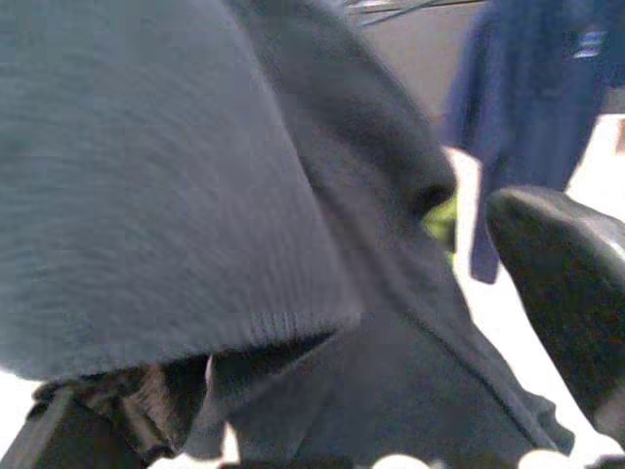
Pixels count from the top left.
How distant is point (x=177, y=446) from point (x=521, y=211)? [millimetres] Return JSON. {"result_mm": 81}
distance from point (x=534, y=202) to point (x=558, y=286)? [millimetres] Return JSON. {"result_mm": 18}
Distance, point (x=35, y=436) to point (x=580, y=391)? [millimetres] Return JSON. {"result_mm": 87}
Is point (x=534, y=202) at less than 200 mm from the camera? Return JSON. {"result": true}
So how far away from us is point (x=521, y=211) in this picture? [millimetres] Return JSON. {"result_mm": 85}
Where along the depth axis is point (x=580, y=391), counting from the camera? [millimetres] Return JSON. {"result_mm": 71}
